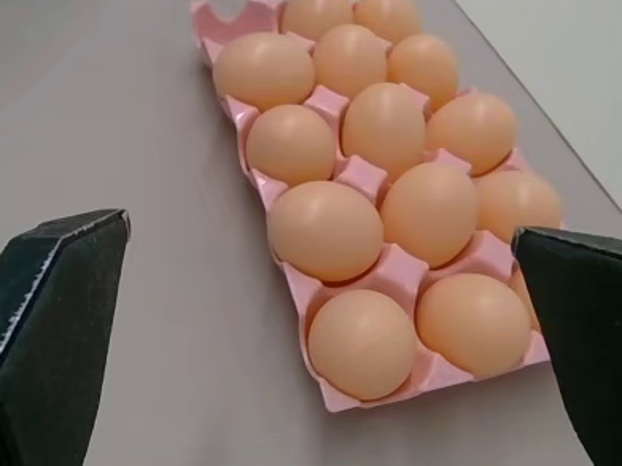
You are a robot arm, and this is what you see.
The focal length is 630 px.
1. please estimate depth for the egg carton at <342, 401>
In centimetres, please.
21.3 centimetres
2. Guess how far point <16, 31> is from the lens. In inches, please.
12.6 inches
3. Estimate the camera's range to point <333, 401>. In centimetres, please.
21.2 centimetres
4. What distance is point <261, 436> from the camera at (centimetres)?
22.3 centimetres
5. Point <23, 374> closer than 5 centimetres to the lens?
no
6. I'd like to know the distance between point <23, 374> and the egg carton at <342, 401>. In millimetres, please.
162 millimetres
